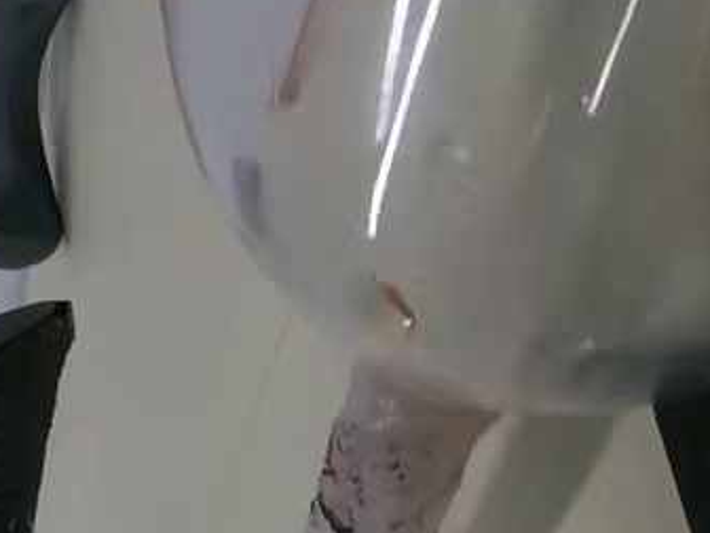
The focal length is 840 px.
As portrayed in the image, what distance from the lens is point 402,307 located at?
0.263ft

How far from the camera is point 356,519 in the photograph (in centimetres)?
10.3

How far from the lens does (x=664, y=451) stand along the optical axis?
10.2 cm

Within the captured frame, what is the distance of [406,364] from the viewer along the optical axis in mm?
81

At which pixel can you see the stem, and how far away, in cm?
[372,521], 10.2 cm

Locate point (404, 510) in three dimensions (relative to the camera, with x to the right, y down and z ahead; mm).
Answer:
(6, 29, 101)

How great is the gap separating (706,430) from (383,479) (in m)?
0.03

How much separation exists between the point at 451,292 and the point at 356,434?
0.082 ft

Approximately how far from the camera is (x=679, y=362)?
75 millimetres

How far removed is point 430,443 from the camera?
0.09 m

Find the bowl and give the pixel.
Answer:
[510,56]

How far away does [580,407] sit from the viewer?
0.08 metres

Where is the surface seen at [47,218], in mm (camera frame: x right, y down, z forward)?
(-166, -26, 432)

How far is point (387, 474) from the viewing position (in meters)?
0.10
